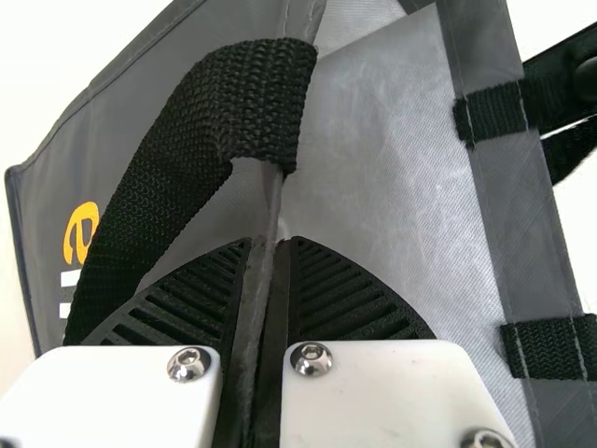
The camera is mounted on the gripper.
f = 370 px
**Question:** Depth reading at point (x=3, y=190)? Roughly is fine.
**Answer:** It's 0.37 m away.

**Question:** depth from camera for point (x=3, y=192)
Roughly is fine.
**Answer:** Looks like 0.37 m.

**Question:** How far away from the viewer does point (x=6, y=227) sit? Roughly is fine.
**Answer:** The camera is 0.37 m from point (x=6, y=227).

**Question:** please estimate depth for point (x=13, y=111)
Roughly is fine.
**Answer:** 0.40 m.

